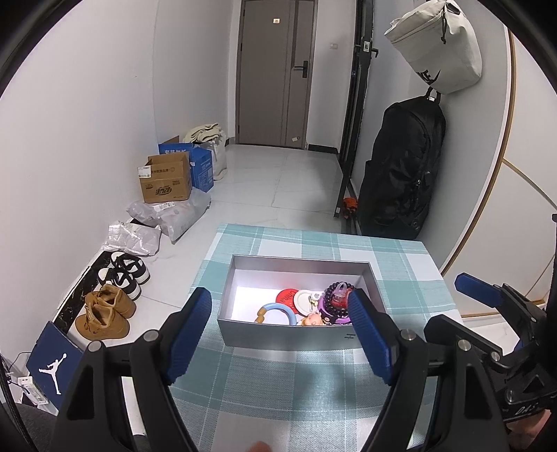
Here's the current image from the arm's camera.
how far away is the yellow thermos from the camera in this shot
I'd need a view that shows the yellow thermos, and this one doesn't.
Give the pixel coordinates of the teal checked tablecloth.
[279, 390]
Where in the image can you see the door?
[275, 73]
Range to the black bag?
46.5 cm.
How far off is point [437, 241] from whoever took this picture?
45.9 cm.
